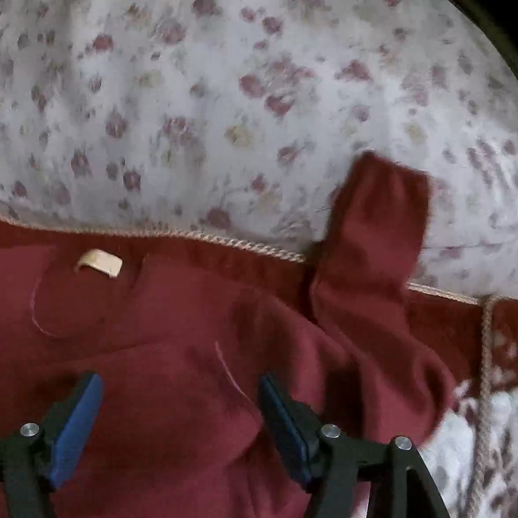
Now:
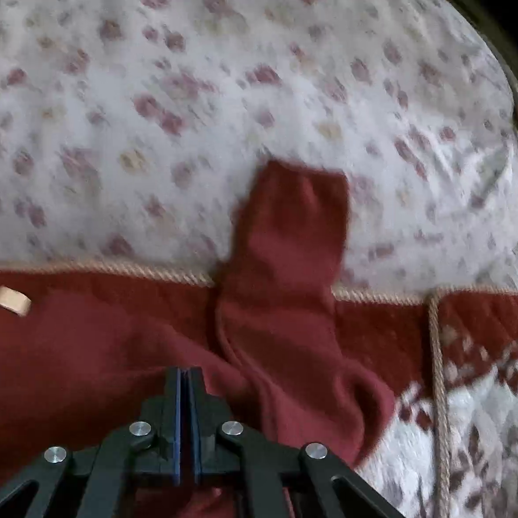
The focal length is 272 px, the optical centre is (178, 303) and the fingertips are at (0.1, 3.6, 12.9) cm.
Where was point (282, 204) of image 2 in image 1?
[376, 196]
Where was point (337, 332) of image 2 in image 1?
[409, 322]
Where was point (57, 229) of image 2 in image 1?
[153, 194]
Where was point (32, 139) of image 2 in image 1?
[127, 104]
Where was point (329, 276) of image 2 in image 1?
[409, 269]
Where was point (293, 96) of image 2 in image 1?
[382, 93]
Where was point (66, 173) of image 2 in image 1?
[166, 140]
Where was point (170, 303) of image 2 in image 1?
[267, 275]
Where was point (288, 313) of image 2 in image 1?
[371, 299]
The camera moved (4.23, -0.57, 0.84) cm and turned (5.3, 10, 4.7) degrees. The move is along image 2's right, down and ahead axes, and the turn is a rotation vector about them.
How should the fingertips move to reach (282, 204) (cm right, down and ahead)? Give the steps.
In image 1: (376, 196)
Lens distortion: too large to triangulate
Depth by eye ≈ 19.6 cm
Right of the camera ≈ 8.3 cm
Down from the camera ≈ -7.9 cm
Offset = (right, down, depth) - fingertips = (8.3, -7.9, 19.6) - (0.1, 3.6, 12.9) = (8.2, -11.5, 6.7) cm
Between the fingers? no
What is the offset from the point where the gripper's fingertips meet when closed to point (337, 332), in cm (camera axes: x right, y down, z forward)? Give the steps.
In image 1: (409, 322)
Lens distortion: too large to triangulate
Depth by eye ≈ 21.6 cm
Right of the camera ≈ 14.4 cm
Down from the camera ≈ 2.6 cm
Offset = (right, down, depth) - fingertips = (14.4, 2.6, 21.6) - (0.1, 3.6, 12.9) = (14.3, -1.0, 8.7) cm
Between the fingers? no
